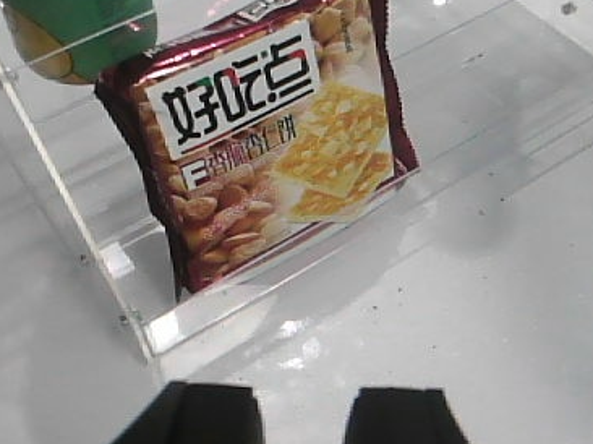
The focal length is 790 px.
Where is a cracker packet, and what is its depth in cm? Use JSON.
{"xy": [261, 122], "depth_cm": 36.0}
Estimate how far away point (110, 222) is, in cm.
44.5
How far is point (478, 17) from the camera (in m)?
0.541
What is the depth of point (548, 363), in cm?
38.6
